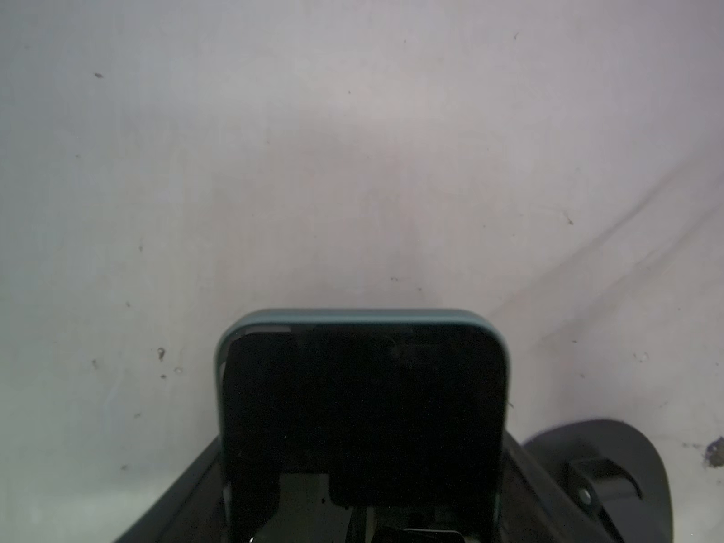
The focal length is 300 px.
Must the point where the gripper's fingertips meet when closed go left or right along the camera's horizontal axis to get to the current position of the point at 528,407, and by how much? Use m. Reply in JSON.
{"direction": "right", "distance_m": 0.064}

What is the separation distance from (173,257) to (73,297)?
3.1 centimetres

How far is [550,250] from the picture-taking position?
11.6cm

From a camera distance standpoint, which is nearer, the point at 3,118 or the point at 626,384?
the point at 3,118

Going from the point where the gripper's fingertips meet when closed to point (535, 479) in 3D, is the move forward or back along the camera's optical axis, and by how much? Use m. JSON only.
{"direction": "back", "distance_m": 0.025}

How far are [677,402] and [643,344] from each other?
0.094 ft

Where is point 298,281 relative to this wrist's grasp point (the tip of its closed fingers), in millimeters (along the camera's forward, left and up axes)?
(8, 21, 47)

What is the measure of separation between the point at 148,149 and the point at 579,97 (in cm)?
15.5

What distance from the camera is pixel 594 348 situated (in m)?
0.120

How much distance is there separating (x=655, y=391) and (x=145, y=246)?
0.646 ft

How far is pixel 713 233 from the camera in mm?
127

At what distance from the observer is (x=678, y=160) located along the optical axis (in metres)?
0.124

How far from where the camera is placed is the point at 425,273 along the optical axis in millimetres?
109

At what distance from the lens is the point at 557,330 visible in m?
0.118

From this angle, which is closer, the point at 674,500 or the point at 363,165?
the point at 363,165

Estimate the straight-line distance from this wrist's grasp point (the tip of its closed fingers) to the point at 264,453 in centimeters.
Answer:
3.4

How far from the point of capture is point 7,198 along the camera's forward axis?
9.1 centimetres

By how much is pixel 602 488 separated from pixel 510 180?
0.106 meters

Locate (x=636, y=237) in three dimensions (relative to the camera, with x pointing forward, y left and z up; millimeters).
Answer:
(122, -110, 13)

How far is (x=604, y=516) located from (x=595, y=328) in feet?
0.194

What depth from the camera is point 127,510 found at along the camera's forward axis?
97mm

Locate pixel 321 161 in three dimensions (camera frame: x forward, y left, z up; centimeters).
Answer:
(10.4, 1.4, 3.5)

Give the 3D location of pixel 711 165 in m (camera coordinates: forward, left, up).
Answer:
(0.126, -0.146, 0.042)

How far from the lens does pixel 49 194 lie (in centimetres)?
9.2

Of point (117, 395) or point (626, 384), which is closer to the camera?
point (117, 395)
